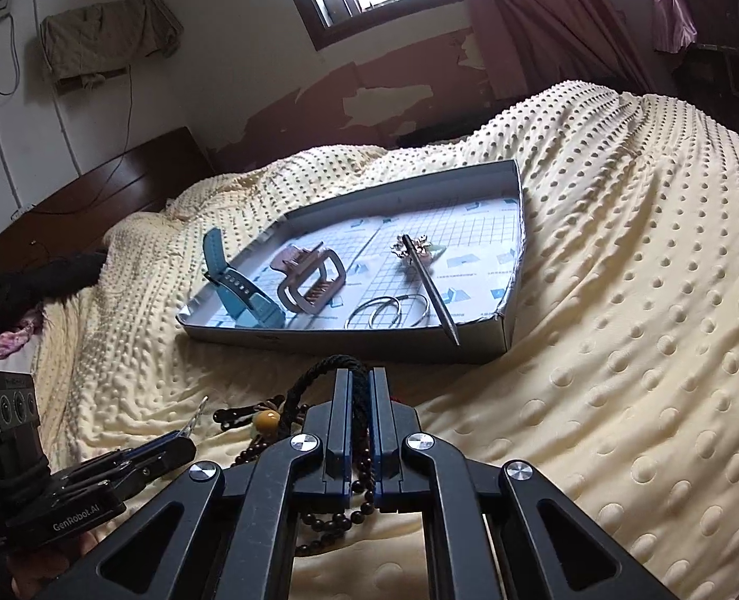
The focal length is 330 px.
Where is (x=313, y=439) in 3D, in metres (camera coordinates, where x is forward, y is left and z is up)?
(0.079, 0.014, -0.037)

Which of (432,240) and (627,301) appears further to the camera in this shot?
(432,240)

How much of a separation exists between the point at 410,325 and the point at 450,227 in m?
0.130

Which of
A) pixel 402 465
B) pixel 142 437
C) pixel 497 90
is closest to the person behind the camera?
pixel 402 465

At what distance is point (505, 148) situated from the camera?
1.133ft

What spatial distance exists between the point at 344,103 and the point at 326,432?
54.37 inches

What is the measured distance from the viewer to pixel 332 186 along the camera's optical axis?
0.605 m

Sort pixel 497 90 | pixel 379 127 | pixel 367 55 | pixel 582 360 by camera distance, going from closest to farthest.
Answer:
pixel 582 360, pixel 497 90, pixel 367 55, pixel 379 127

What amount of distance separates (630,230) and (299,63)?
1.410 m

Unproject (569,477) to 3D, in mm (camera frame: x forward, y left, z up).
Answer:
(88, -73, -63)

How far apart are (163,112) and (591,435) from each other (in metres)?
1.938

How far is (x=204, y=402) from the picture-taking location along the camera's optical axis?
0.229 metres

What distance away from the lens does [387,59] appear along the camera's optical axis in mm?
996

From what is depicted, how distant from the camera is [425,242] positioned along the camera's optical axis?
280 millimetres

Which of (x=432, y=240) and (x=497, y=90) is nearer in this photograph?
(x=432, y=240)

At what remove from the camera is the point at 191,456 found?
166 millimetres

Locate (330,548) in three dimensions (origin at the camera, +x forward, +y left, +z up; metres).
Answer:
(0.103, 0.014, -0.101)

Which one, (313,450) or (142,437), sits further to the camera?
(142,437)

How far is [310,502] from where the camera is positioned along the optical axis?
0.067 metres

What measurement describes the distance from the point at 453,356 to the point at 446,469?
9.8 centimetres

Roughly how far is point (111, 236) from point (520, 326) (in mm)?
1129

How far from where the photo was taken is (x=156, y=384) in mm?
274

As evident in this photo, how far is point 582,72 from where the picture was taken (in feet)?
2.364
